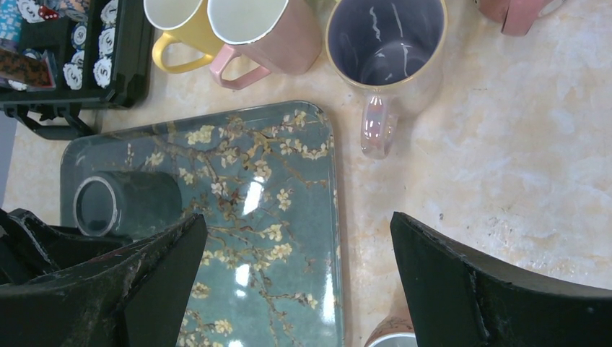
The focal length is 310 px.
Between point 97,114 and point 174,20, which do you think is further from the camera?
point 97,114

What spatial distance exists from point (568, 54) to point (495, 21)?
2.72 inches

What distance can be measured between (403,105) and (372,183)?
0.312ft

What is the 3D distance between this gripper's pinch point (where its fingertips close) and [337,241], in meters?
0.188

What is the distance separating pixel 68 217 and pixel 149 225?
222mm

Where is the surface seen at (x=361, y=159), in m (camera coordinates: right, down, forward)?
(0.060, -0.018, 0.339)

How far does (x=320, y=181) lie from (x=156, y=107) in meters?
0.273

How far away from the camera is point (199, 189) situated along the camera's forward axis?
40.5 cm

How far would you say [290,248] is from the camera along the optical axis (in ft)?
1.172

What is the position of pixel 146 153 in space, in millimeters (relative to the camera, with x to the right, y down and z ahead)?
(-227, -31, 443)

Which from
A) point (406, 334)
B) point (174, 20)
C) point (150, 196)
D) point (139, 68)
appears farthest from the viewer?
point (139, 68)

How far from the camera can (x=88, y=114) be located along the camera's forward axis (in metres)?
0.495

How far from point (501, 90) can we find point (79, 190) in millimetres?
460

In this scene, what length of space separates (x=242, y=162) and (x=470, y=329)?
1.093ft

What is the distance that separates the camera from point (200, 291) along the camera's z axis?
398mm

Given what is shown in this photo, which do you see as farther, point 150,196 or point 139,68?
point 139,68

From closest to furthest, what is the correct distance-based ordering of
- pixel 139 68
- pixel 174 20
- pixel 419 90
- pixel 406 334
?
pixel 406 334
pixel 419 90
pixel 174 20
pixel 139 68

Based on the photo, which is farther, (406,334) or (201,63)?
(201,63)

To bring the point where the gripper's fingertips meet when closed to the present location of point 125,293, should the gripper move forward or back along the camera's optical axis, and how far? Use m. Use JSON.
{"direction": "back", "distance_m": 0.067}

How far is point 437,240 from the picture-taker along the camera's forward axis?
10.6 cm

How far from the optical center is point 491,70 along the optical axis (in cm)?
29.7

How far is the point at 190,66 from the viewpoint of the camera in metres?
0.369

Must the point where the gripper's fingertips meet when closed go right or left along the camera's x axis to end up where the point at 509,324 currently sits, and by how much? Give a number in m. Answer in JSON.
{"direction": "right", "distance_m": 0.047}

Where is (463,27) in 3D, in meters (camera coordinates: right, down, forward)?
(0.157, -0.147, 0.308)

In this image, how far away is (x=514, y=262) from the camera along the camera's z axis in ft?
0.930

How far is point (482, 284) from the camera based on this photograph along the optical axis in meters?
0.075

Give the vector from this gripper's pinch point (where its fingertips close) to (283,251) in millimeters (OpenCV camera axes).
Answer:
(-22, 67, 211)
